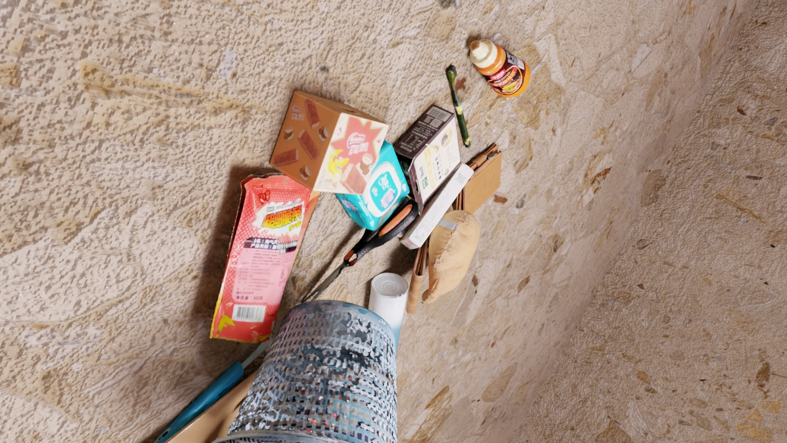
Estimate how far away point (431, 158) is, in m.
0.844
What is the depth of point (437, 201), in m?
0.935
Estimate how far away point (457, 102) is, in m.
0.913
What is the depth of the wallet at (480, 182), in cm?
106.9
